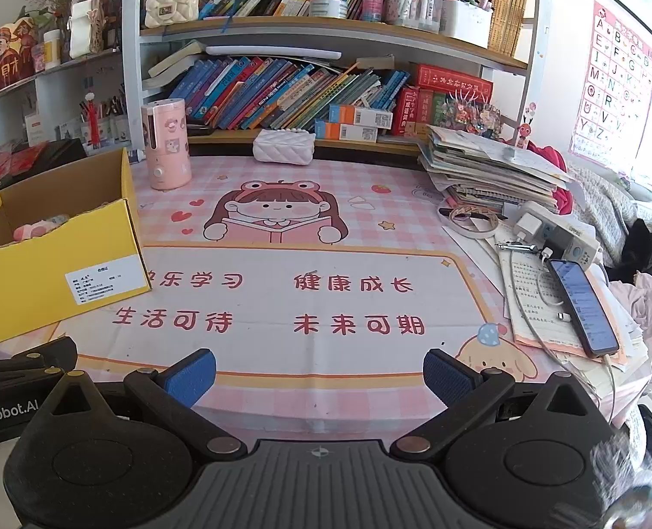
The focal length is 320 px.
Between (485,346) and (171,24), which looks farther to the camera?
(171,24)

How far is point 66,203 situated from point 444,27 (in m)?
0.79

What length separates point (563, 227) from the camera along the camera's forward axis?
43.1 centimetres

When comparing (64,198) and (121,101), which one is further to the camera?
(121,101)

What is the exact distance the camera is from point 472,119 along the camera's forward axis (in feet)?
2.19

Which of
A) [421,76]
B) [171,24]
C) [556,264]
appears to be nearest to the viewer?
[556,264]

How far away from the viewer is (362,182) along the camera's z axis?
60.8 cm

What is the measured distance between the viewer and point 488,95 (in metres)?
0.68

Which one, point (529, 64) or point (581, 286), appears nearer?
point (581, 286)

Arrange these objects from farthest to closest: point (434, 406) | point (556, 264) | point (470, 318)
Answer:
point (556, 264) > point (470, 318) > point (434, 406)

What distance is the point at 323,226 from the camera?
0.46m

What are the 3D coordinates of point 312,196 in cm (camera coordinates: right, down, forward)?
(-2.2, -11.6, 54.1)

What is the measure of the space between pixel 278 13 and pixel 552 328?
78.8 centimetres

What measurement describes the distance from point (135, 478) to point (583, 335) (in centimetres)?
44.4

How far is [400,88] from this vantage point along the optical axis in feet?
2.24

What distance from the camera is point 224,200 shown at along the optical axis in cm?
50.6

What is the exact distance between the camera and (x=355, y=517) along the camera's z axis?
3.8 cm

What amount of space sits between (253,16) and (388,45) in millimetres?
409

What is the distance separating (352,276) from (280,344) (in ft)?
0.42

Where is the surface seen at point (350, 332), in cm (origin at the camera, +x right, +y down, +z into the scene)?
(2.4, 6.6, 31.0)

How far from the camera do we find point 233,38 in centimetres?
63.5

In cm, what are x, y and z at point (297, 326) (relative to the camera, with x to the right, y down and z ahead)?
(-2.8, 6.1, 31.0)

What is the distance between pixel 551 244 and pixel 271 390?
0.45m
